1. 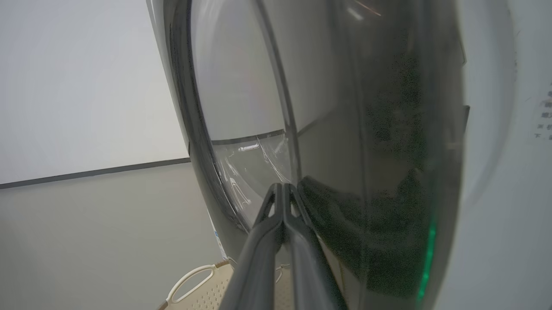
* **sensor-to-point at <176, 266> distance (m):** 0.610
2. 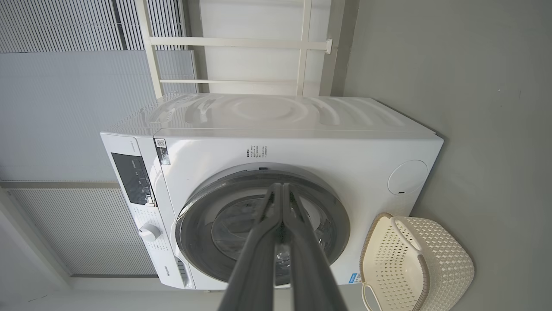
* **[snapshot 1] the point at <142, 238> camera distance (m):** 0.733
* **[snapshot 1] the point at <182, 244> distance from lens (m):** 0.698
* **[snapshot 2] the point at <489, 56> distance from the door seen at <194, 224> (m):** 0.725
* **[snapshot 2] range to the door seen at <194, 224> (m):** 0.517
